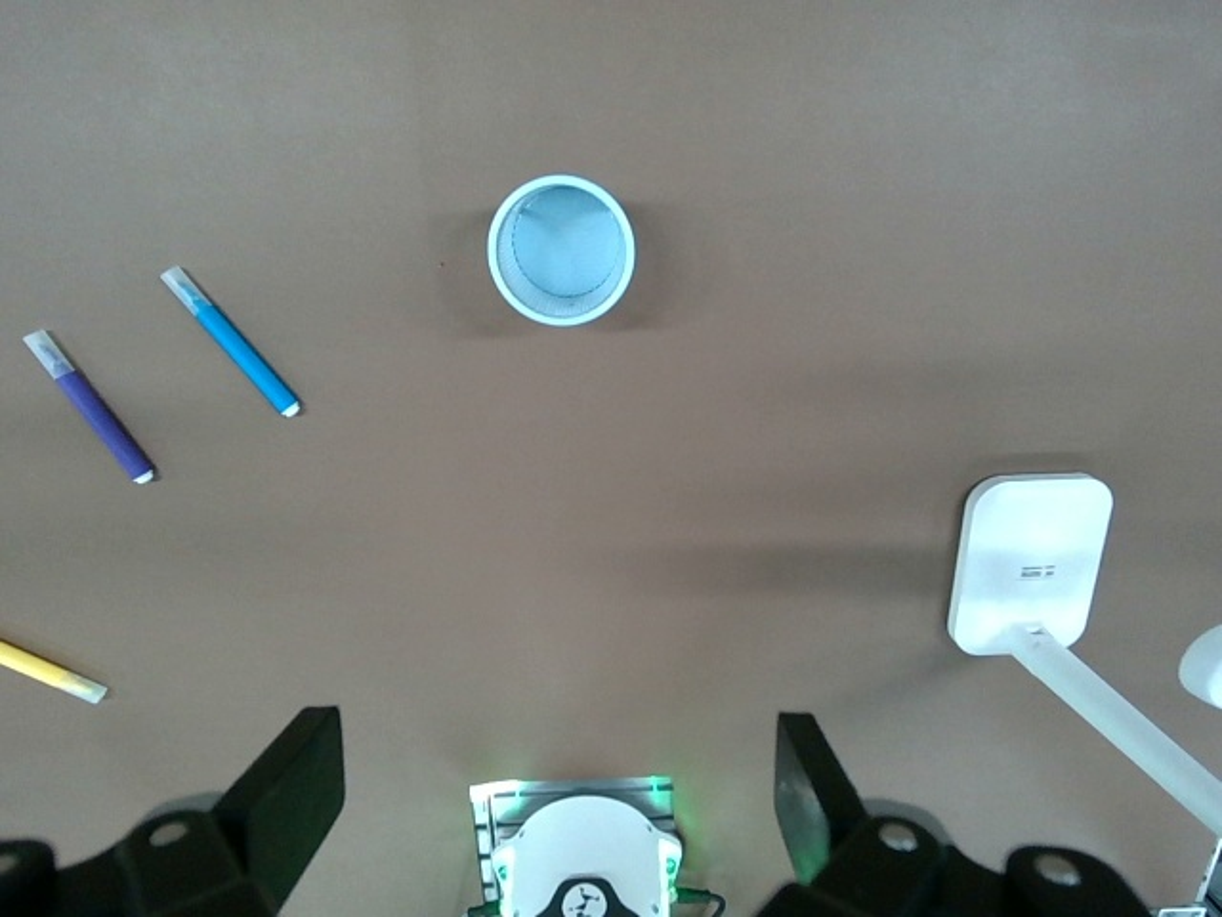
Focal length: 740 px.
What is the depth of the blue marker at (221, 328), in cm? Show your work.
Actual size: about 13.7 cm
Edge pixels: (168, 269), (296, 413)
Apparent size = sqrt((296 - 168)^2 + (413 - 269)^2) = 193 px
Depth = focal length * actual size / apparent size = 740 * 13.7 / 193 = 52.5 cm
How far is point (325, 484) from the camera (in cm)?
60.3
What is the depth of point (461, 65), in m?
0.503
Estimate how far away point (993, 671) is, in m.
0.684
